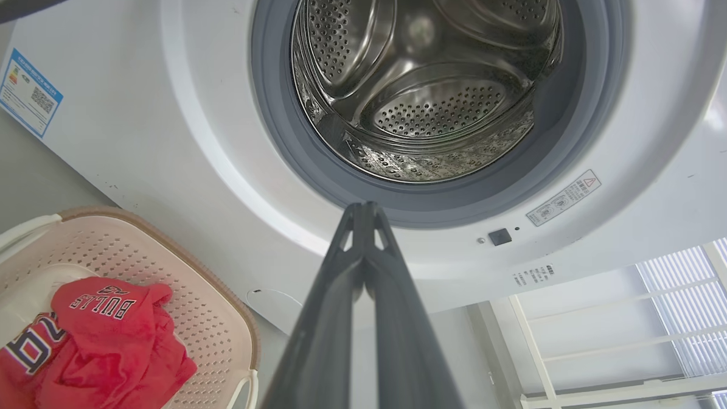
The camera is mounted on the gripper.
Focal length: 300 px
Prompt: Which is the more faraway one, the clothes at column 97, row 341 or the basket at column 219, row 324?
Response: The basket lies farther out.

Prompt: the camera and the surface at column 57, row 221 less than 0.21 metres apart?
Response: no

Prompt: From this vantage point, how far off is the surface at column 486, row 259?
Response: The camera is 39.7 centimetres from the surface at column 486, row 259.

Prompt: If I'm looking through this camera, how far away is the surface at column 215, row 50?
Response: Roughly 29.4 centimetres.

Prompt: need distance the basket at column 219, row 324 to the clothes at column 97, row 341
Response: Best guess: 15.3 centimetres.

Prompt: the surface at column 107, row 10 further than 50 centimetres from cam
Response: no

